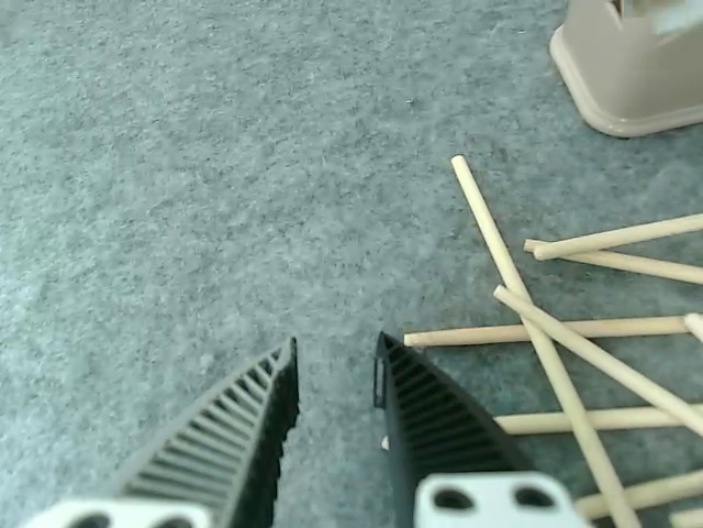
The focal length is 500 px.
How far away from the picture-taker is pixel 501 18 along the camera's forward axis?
0.670 feet

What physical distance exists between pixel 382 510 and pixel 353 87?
5.91 inches

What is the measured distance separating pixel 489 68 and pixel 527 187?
5.4cm

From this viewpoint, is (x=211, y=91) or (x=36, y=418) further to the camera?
(x=211, y=91)

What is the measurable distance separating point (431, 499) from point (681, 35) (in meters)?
0.154

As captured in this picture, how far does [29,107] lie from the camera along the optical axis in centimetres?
21.2

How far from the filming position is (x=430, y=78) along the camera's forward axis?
19.6 centimetres

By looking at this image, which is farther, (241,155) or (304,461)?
(241,155)

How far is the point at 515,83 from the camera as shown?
190mm

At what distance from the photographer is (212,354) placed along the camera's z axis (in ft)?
0.534

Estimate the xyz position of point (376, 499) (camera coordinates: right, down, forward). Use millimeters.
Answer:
(11, 69, 143)

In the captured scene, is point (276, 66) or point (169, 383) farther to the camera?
point (276, 66)

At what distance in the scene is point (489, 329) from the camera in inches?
6.00

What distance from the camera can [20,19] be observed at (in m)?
0.238

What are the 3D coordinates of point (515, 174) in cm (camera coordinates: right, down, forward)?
(6.2, -2.8, 17.5)

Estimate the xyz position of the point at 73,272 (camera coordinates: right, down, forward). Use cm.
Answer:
(-9.5, 0.6, 17.9)

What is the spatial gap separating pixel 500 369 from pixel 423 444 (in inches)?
2.76

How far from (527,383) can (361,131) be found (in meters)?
0.106

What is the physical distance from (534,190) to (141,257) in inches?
5.50

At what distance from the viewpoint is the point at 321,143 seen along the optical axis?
7.48 inches

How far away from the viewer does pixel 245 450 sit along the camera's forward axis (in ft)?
0.294
